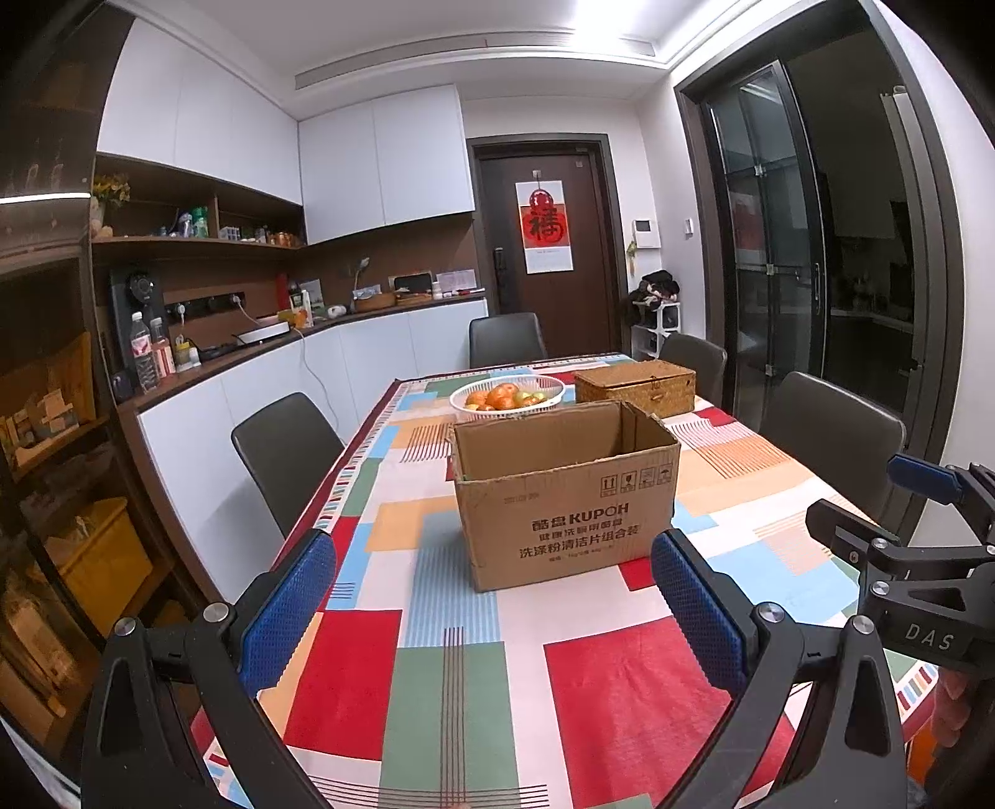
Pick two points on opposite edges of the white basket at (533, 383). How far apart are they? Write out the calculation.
Physical size: about 26.3 cm
Edges: (450, 403), (564, 389)
Size in the image = sqrt((564 - 450)^2 + (403 - 389)^2) = 115 px
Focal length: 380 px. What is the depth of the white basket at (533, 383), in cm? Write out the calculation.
Distance from the camera = focal length * physical size / size in the image = 380 * 26.3 / 115 = 86.9 cm
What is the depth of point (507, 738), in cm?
23.2
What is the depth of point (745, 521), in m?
0.43
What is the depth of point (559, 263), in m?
2.49
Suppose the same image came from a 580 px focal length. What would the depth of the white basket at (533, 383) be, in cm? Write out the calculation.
Distance from the camera = focal length * physical size / size in the image = 580 * 26.3 / 115 = 132.6 cm
